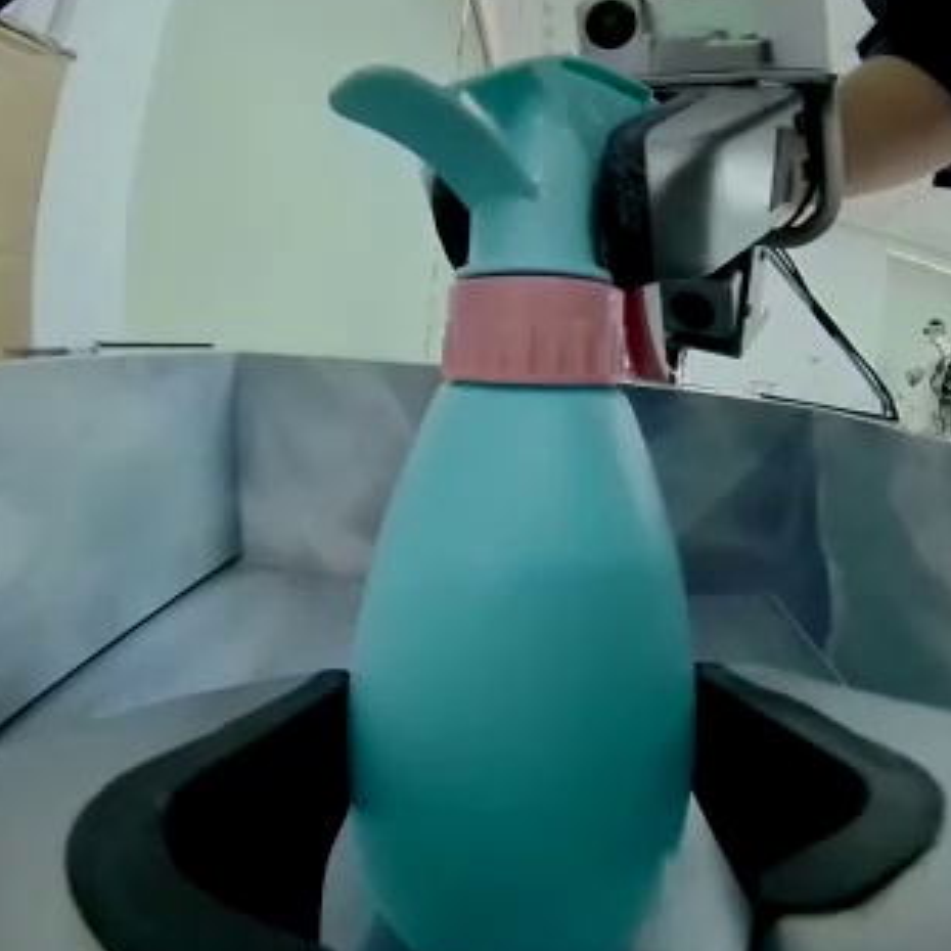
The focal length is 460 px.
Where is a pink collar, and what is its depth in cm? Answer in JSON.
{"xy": [535, 326], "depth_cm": 8.3}
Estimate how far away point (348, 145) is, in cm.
91.6
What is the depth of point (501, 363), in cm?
8.5
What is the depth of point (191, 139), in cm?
46.9
